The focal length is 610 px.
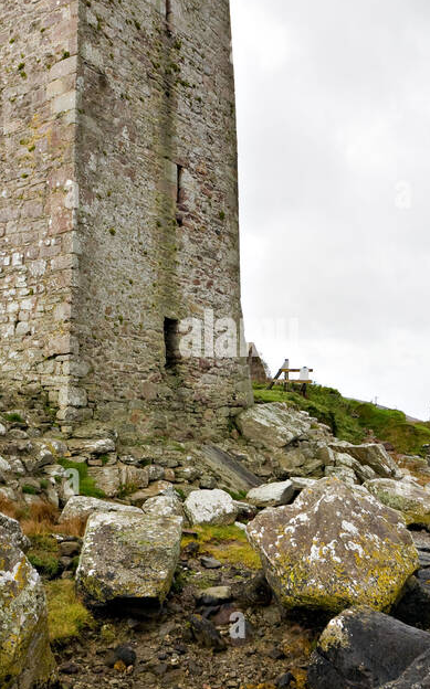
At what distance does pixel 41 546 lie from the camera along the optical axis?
6473mm

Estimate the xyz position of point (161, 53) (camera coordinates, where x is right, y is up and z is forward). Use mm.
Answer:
(-1203, 6680, 14974)

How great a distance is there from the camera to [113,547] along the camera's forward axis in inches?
218

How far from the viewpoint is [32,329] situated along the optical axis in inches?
463

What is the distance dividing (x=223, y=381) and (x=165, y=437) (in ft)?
8.84

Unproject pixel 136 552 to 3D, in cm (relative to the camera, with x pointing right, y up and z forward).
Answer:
(-71, -192, 547)

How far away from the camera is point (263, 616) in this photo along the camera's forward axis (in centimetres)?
517

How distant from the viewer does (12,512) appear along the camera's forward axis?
7544 millimetres

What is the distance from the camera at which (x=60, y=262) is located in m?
11.7

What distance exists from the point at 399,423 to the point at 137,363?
1349cm

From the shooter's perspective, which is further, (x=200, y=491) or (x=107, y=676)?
(x=200, y=491)

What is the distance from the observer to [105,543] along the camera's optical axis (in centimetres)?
558

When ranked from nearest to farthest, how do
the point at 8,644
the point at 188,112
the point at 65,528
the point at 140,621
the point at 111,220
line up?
the point at 8,644, the point at 140,621, the point at 65,528, the point at 111,220, the point at 188,112

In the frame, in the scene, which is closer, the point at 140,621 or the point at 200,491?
the point at 140,621

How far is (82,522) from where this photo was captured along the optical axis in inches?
287

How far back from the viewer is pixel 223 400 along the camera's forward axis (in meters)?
14.9

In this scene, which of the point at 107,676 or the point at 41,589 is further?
the point at 107,676

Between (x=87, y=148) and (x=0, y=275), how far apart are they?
2998mm

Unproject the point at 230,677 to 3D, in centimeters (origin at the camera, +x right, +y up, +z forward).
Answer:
(12, -245, 429)

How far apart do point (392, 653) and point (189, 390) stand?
10.6m

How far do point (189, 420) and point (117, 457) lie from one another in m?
3.16

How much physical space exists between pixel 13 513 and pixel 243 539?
2.86m

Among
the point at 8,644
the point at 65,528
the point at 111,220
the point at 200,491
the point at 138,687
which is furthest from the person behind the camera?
the point at 111,220
